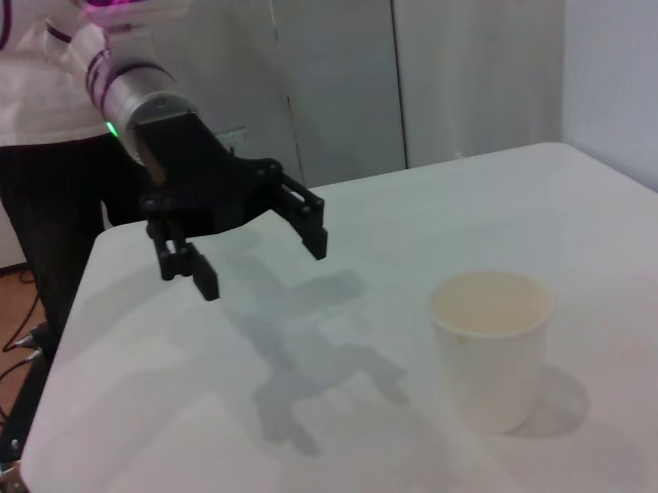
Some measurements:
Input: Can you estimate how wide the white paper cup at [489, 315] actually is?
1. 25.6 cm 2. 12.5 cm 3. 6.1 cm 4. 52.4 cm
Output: 3
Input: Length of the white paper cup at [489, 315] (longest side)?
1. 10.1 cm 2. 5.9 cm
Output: 1
